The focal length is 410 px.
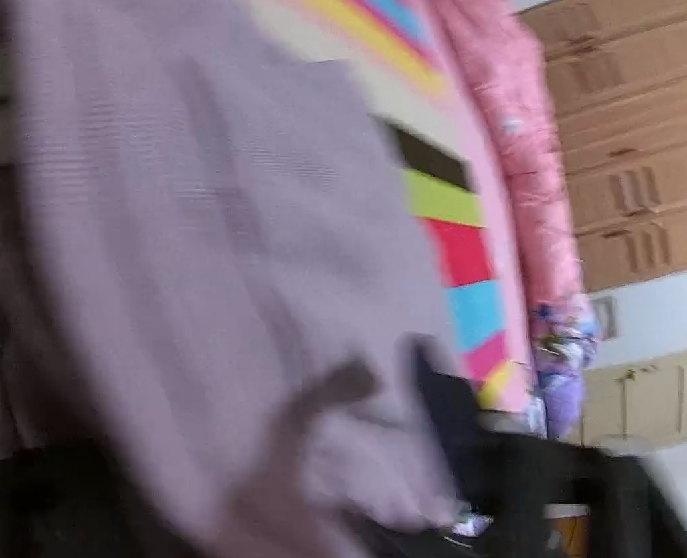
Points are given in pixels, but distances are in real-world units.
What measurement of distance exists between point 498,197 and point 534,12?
226.2cm

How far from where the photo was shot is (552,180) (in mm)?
1054

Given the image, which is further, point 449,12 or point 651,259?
point 651,259

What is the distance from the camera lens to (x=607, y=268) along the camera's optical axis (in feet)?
7.827

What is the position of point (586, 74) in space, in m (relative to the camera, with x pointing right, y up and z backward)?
(1.646, 1.293, -2.144)

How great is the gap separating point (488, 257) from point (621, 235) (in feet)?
8.066

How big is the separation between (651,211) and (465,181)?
253.0cm

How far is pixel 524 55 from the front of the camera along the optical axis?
3.637 ft

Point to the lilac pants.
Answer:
[178,218]

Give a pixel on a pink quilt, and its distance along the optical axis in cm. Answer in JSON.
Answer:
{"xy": [500, 71], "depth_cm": 96.2}

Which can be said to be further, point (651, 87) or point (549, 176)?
point (651, 87)

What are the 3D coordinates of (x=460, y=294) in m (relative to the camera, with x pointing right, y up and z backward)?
(0.114, -0.016, -0.391)

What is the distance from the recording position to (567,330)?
1051 mm

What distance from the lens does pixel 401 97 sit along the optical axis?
0.362 meters

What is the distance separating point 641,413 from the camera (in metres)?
2.815

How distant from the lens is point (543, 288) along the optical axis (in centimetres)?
104.9

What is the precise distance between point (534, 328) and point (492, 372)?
721 mm

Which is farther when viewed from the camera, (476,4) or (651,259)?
(651,259)

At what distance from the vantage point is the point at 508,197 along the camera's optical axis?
106.9 cm
